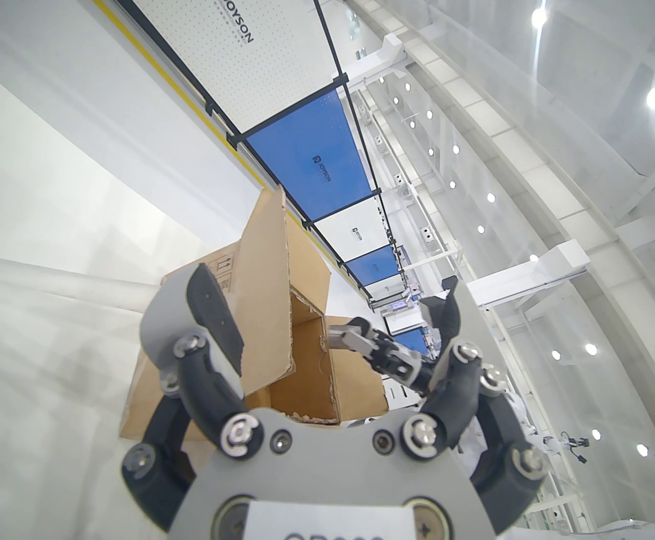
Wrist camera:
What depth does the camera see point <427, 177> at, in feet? 22.8 feet.
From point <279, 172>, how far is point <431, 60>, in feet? 20.6 feet.
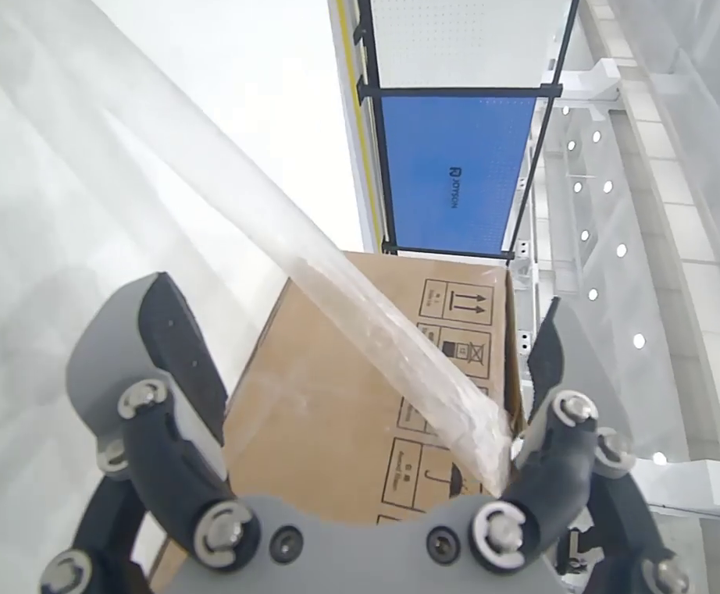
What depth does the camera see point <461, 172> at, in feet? 8.3 feet.
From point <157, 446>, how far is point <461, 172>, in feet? 8.9 feet.
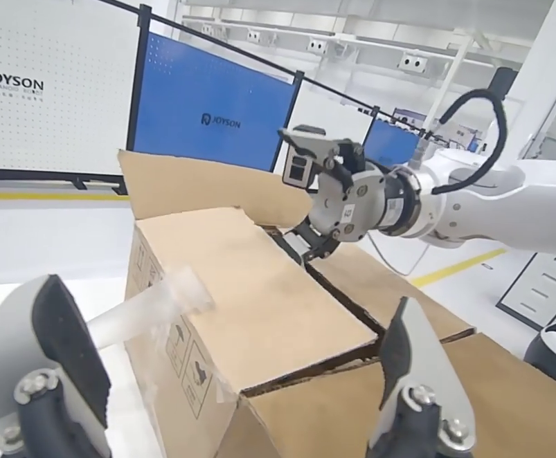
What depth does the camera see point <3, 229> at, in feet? 4.8 feet.
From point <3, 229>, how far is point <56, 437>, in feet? 6.3 feet.
